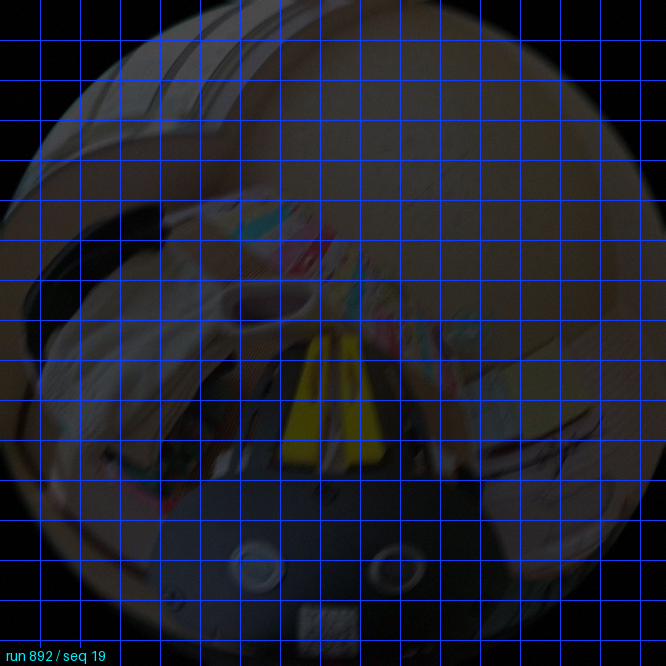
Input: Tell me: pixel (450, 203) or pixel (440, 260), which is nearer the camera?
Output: pixel (450, 203)
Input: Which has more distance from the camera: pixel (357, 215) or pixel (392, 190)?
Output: pixel (357, 215)
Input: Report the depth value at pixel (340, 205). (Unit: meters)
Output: 1.49 meters
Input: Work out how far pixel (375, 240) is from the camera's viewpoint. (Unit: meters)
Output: 1.67 meters
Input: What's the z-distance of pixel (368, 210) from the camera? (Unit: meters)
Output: 1.49 meters
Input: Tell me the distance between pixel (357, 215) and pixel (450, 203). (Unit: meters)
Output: 0.87 meters
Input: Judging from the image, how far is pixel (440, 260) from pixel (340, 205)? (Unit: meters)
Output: 1.11 meters
